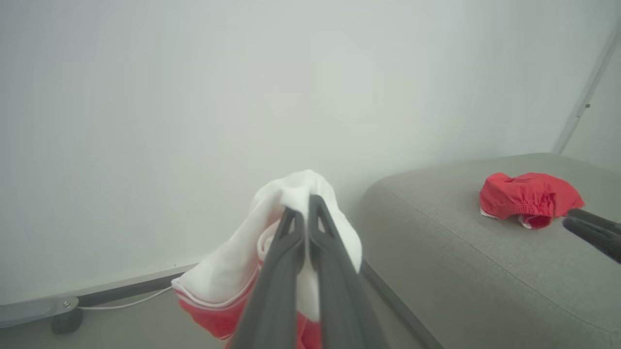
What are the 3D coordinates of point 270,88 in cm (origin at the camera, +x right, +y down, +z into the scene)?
(-9.6, -22.7, 55.7)

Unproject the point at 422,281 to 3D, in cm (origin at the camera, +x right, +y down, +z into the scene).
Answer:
(24.5, 21.6, 52.1)

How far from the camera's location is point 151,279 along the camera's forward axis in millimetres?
644

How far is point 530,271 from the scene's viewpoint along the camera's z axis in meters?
0.380

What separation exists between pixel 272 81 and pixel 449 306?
2.011ft

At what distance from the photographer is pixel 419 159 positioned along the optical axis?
91.8 cm

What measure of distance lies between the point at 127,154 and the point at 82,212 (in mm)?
172

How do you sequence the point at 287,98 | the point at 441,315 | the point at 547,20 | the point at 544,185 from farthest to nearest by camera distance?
the point at 547,20, the point at 287,98, the point at 441,315, the point at 544,185

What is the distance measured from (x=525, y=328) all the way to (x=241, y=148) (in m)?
0.649

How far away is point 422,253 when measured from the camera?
51.9cm

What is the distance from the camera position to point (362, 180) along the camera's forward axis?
0.836 meters

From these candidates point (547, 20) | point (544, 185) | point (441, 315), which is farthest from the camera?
point (547, 20)

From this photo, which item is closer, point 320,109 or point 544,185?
point 544,185

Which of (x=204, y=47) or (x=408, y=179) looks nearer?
(x=204, y=47)

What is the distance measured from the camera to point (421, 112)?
0.799 m

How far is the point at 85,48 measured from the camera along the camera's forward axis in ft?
1.269

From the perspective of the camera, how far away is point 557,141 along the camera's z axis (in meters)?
1.405

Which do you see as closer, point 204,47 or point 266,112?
point 204,47

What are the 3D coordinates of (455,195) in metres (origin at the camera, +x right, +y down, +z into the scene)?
(0.346, 0.025, 0.568)

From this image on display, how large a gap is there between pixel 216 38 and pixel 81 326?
761mm

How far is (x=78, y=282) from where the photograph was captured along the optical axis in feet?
1.875

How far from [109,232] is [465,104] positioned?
118.0 cm

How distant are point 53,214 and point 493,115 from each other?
1462 mm
